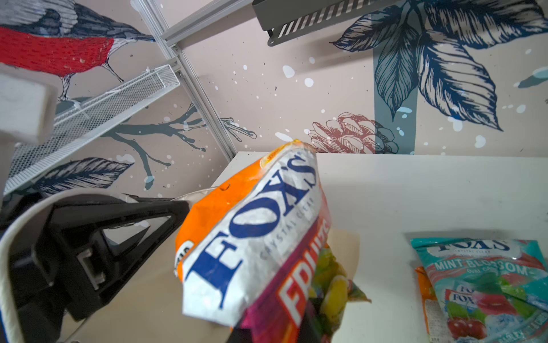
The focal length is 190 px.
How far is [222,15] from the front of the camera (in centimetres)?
44.1

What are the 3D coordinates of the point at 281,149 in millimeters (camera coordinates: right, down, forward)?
(5, -10, 106)

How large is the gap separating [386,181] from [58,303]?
517mm

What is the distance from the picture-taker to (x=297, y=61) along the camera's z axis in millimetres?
485

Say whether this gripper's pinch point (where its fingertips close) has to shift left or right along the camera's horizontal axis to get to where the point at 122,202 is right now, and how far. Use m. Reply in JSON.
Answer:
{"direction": "left", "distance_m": 0.109}

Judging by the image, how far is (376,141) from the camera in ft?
1.705

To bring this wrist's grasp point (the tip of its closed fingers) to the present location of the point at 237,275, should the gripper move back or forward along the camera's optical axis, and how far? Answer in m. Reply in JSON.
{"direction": "back", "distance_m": 0.037}

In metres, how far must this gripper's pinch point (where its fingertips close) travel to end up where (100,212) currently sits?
0.117

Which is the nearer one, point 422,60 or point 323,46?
point 422,60

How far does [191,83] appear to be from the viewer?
0.655 metres

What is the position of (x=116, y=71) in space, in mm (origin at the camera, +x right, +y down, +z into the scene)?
(-416, -239, 507)

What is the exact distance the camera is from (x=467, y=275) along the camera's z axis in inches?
9.59

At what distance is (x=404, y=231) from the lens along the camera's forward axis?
0.359 meters

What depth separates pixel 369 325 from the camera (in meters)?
0.284

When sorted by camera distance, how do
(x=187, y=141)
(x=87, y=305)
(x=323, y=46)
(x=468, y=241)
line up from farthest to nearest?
(x=187, y=141), (x=323, y=46), (x=468, y=241), (x=87, y=305)

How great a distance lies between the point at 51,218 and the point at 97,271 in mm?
43

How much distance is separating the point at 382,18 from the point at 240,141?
56.0 centimetres

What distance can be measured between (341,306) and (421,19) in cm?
46.1

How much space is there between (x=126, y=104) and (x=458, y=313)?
2.362ft

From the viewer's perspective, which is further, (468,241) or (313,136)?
(313,136)

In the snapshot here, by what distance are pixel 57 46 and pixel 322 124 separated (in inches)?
25.43

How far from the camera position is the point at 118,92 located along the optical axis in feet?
1.566

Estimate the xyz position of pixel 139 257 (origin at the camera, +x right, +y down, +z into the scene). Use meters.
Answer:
(-0.101, 0.063, 0.145)

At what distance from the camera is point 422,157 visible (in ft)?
1.518

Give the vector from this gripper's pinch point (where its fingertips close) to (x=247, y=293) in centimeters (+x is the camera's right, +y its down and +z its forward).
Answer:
(-0.6, -1.8, -4.0)

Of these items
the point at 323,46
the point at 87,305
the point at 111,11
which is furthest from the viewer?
the point at 111,11

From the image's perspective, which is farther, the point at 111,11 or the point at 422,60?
the point at 111,11
